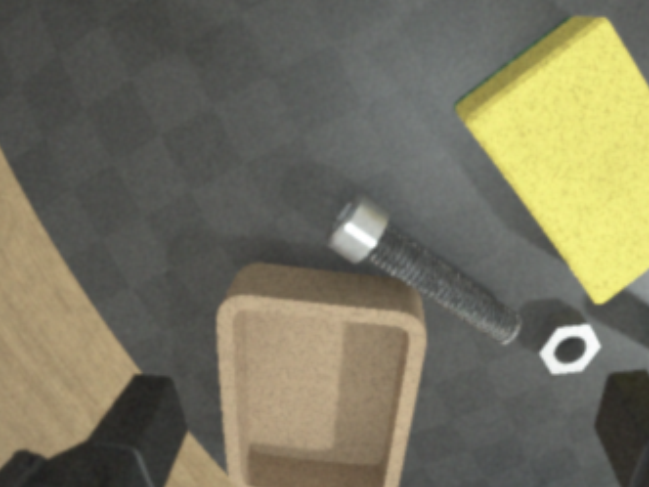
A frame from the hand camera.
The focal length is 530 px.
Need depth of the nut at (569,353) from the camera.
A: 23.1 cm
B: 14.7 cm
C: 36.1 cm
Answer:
A: 23.1 cm
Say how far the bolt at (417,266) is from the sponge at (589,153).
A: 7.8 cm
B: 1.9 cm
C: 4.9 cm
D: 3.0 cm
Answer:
A: 7.8 cm
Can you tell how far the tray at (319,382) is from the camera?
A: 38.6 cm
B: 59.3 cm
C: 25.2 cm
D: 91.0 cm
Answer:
C: 25.2 cm
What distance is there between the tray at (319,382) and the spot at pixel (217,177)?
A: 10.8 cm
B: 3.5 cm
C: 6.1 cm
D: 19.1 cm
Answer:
A: 10.8 cm
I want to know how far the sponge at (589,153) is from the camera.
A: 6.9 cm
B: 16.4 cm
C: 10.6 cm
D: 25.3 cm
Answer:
B: 16.4 cm
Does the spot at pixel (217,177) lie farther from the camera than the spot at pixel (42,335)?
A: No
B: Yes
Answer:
A: No
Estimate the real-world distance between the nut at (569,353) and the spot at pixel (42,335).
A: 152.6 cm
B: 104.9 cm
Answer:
A: 152.6 cm
